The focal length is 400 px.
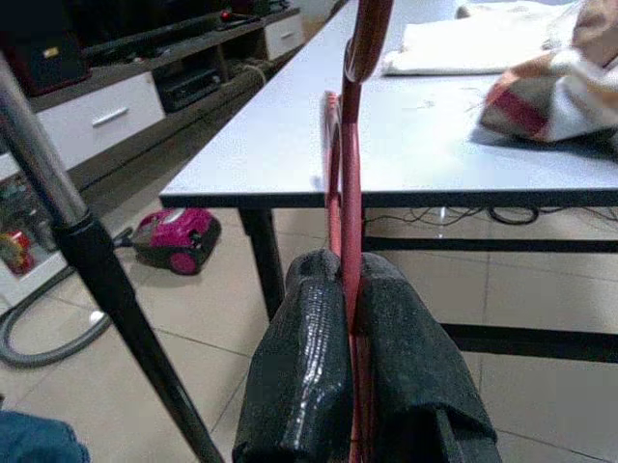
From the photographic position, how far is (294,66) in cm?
66.0

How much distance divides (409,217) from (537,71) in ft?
3.492

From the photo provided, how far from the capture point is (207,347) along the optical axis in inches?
39.23

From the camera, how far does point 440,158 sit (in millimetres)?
332

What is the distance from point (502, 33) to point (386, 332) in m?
0.646

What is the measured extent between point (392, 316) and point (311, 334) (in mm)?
15

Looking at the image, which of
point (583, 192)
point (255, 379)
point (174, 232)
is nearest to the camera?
point (255, 379)

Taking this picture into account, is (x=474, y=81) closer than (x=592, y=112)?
No

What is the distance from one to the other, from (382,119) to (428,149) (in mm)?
90

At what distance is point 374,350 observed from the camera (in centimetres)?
6.3

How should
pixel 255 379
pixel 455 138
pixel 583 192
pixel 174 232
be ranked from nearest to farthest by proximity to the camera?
pixel 255 379 → pixel 583 192 → pixel 455 138 → pixel 174 232

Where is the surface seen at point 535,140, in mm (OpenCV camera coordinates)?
(181, -73, 316)

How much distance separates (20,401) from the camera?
91.6 cm

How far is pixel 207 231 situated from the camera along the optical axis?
1248mm

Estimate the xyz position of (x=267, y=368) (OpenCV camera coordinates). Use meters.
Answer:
(-0.007, 0.022, 0.062)

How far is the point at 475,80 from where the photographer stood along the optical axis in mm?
495

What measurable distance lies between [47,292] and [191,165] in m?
1.131

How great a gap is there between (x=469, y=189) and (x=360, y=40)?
0.785ft

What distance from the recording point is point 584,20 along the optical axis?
0.305 m

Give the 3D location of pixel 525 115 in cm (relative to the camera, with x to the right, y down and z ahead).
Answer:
(16.7, -9.0, 30.6)

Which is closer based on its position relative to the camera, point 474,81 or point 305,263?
point 305,263

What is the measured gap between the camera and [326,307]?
68mm

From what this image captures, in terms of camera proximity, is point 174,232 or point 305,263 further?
point 174,232
